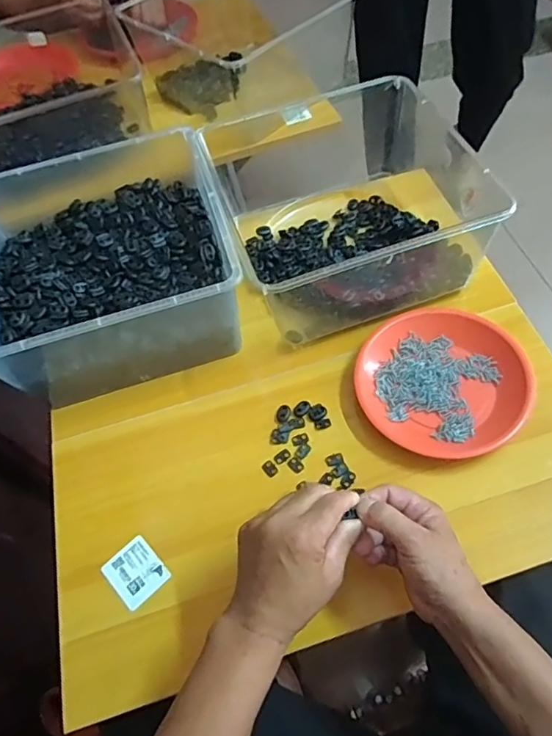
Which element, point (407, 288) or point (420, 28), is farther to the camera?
point (420, 28)

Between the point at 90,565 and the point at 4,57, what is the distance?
1.062 m

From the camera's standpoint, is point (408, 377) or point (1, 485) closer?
point (408, 377)

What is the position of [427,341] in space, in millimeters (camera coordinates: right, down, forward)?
(191, -32, 632)

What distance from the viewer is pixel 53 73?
1.115 meters

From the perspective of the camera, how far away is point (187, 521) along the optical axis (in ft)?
1.805

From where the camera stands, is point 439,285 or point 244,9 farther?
point 244,9

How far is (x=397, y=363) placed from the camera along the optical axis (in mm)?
612

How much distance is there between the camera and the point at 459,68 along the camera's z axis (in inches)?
42.36

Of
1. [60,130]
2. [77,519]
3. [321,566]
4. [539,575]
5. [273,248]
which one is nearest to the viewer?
[321,566]

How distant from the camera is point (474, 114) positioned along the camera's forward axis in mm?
1148

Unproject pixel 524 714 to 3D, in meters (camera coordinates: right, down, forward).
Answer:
(0.185, 0.258, 0.358)

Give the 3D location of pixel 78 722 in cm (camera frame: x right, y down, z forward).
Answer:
(-17.3, 31.5, 45.8)

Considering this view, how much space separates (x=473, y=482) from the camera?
52.6cm

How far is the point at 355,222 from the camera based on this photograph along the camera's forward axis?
2.503ft

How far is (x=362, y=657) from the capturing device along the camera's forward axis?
0.888 meters

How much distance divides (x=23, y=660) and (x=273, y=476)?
45.0cm

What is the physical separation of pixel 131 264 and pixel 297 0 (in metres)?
1.774

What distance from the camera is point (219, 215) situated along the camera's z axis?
597mm

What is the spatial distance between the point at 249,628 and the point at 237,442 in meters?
0.241

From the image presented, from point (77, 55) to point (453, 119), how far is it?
81.4cm

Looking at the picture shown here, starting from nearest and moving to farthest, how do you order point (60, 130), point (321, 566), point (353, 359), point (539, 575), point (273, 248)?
point (321, 566)
point (539, 575)
point (353, 359)
point (273, 248)
point (60, 130)

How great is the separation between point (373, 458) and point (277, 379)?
154 millimetres
